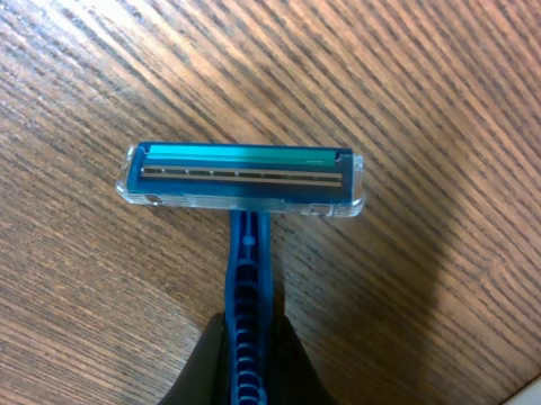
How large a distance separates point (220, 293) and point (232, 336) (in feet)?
0.04

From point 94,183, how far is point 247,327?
0.05 meters

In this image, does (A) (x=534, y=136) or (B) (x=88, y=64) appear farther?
(A) (x=534, y=136)

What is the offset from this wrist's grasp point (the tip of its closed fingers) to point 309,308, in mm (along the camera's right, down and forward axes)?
(16, -5, 5)

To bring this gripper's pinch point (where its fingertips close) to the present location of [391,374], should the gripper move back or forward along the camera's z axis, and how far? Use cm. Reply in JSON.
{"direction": "forward", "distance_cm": 1.8}

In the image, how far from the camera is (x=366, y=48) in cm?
7.8

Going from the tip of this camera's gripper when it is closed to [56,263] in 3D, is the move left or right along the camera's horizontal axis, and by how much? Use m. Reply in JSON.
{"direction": "left", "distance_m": 0.045}

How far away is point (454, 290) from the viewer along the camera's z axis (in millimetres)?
106

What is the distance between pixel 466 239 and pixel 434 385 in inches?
2.04

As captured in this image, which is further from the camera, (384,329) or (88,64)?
(384,329)

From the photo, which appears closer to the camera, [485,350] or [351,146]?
[351,146]

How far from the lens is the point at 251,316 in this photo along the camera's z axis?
8.6 centimetres

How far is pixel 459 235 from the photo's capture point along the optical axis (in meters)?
0.10

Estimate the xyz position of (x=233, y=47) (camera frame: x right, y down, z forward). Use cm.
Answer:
(-0.7, -3.2, 7.4)

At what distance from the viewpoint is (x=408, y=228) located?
0.314ft

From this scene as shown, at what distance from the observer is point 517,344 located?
117 millimetres

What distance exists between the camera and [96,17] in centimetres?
6.8

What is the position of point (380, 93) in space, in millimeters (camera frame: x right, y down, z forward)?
(24, -24, 82)

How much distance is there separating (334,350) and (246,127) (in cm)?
6.9

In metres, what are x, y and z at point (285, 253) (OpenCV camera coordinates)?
(0.004, 0.013, 0.093)

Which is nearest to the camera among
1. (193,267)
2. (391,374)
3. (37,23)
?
(37,23)

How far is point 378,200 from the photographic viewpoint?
91mm

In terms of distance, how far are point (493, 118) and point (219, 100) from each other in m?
0.07

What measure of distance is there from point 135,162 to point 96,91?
19mm

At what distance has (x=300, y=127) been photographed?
0.08 meters

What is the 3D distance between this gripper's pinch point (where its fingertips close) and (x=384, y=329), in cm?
4.0

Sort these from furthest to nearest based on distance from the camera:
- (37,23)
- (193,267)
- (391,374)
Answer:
(391,374), (193,267), (37,23)
